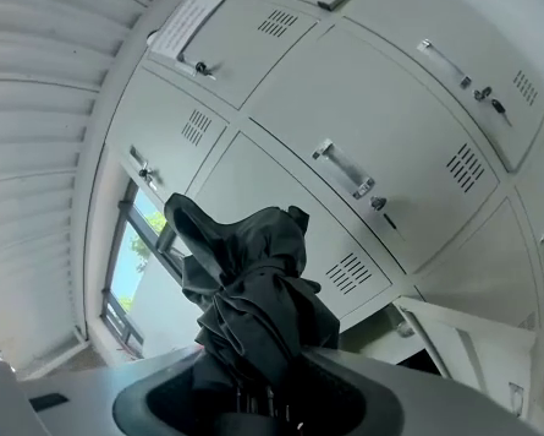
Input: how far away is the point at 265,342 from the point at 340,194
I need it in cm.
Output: 29.8
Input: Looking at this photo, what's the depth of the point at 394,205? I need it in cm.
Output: 30.1
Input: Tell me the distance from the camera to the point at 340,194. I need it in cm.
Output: 33.0
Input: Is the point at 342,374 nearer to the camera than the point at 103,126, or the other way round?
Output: point at 342,374
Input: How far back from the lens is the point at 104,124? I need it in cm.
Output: 110.8
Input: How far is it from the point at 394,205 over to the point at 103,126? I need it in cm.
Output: 189.6
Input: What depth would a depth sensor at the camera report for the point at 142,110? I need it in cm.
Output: 45.4
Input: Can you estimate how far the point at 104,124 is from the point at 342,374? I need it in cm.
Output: 190.9
